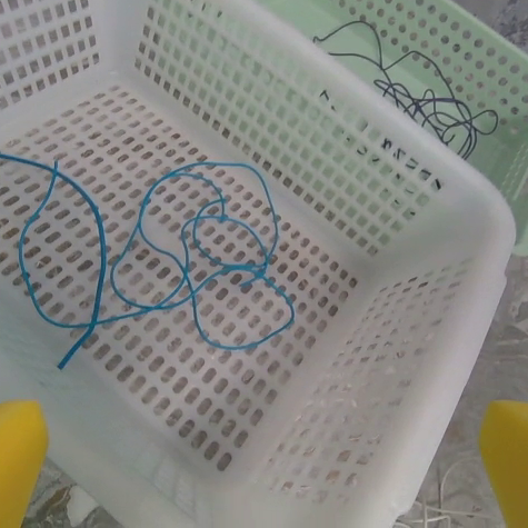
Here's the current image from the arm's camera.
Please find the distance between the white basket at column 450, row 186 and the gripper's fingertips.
around 23.4 centimeters
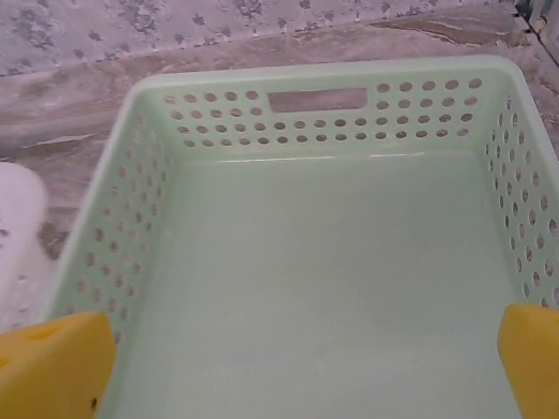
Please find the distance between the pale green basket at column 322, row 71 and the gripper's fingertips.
around 20.7 centimeters
